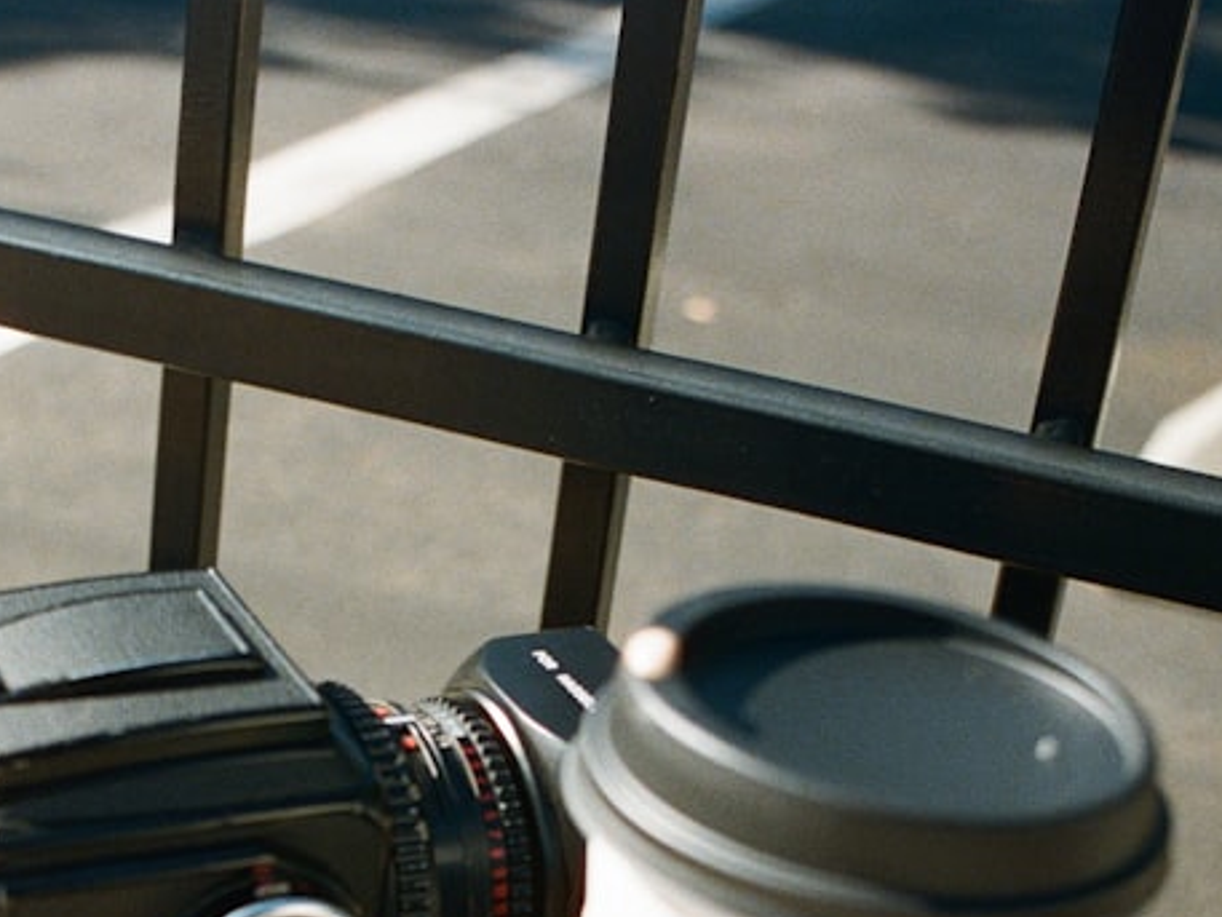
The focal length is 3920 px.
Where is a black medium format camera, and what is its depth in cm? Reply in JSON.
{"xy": [65, 902], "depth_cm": 66.8}
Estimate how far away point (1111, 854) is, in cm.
57.9
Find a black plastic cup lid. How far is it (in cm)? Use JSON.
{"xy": [873, 773], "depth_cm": 59.1}
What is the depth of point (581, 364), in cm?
85.9
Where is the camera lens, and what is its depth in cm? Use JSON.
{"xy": [453, 859], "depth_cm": 73.6}
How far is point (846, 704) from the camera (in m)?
0.607
